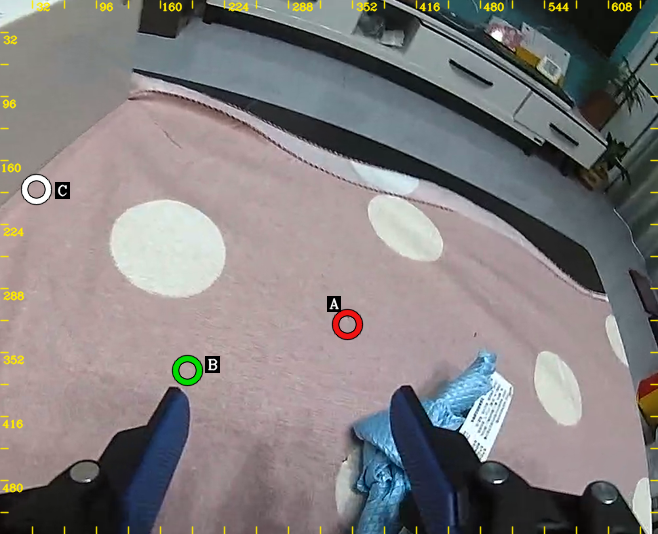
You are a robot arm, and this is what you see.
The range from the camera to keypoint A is 23.8 centimetres.
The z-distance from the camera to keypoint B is 18.3 centimetres.
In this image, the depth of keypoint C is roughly 20.4 centimetres.
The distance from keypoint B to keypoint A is 9.8 centimetres.
